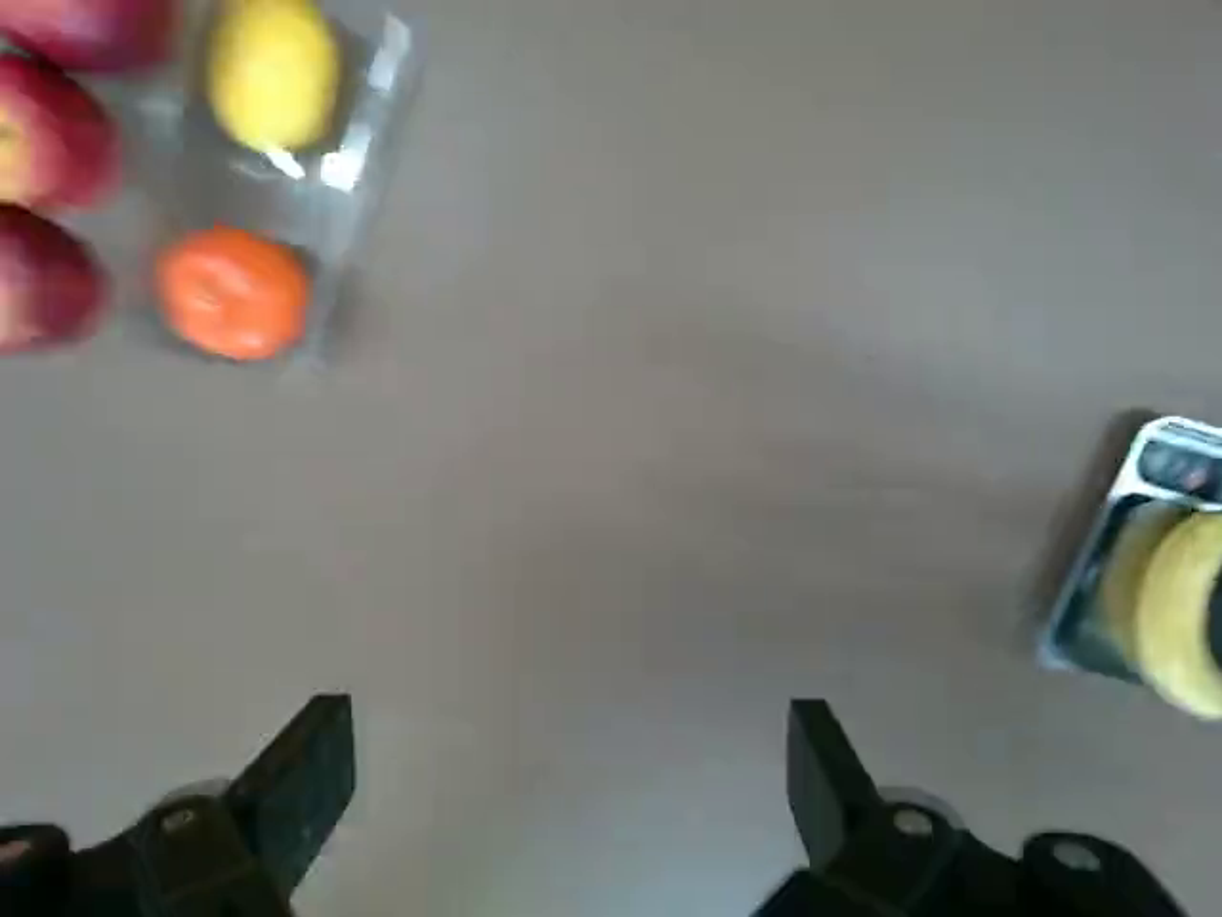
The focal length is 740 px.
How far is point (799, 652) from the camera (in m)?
0.591
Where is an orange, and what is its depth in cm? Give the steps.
Location: (235, 287)
Edge pixels: (161, 294), (308, 294)
Apparent size = 308 - 161 = 147 px
True size ≈ 8.8 cm
Distance = focal length * true size / apparent size = 740 * 8.8 / 147 = 44.3 cm
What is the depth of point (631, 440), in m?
0.542
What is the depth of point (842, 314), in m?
0.523
